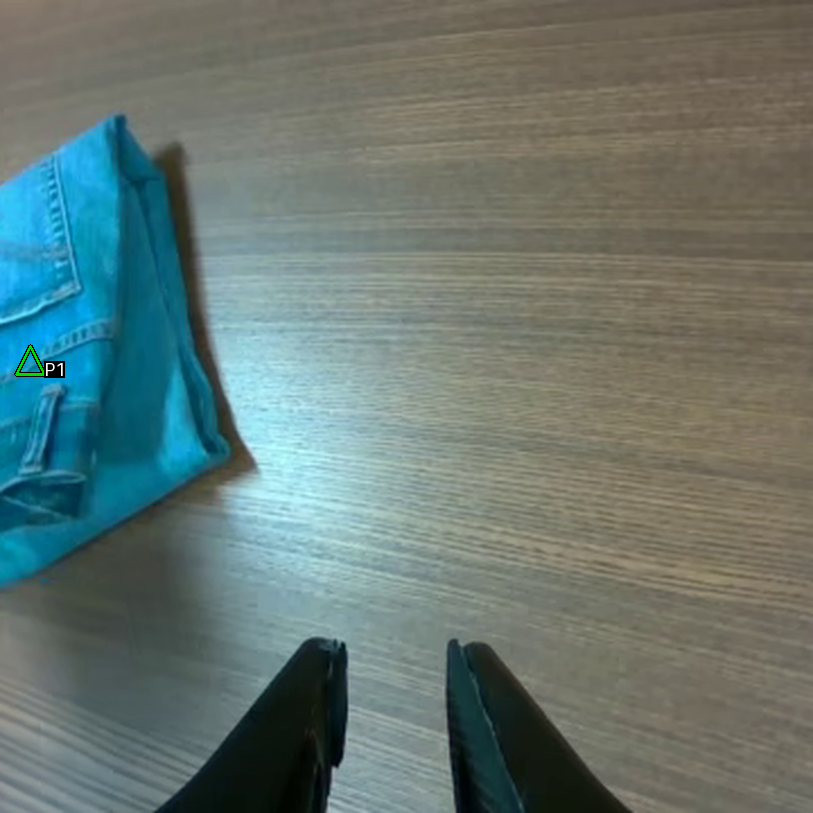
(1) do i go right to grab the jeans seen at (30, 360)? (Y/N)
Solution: N
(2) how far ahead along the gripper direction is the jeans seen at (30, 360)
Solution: 30.8 centimetres
